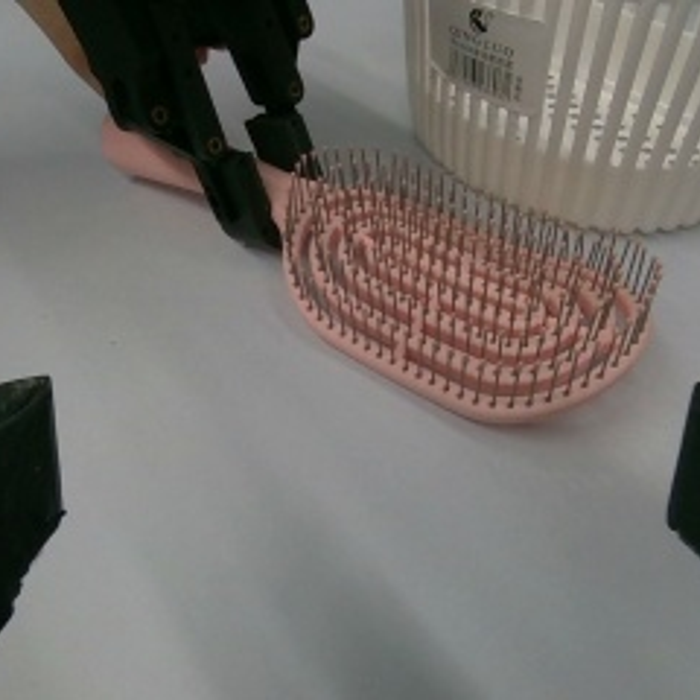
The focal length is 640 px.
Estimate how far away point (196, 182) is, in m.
0.246
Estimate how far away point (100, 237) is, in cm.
26.3
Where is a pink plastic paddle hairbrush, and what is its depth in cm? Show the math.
Position in the image: (488, 301)
Endpoints: (283, 235), (636, 357)
Span in the image = √((636 − 283)² + (357 − 235)²) = 373 px
Physical span ≈ 11.5 cm
Depth = focal length × physical span ÷ span in the image = 640 × 11.5 ÷ 373 = 19.7 cm
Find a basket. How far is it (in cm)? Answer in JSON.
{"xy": [616, 109], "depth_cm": 19.6}
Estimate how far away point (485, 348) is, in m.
0.185
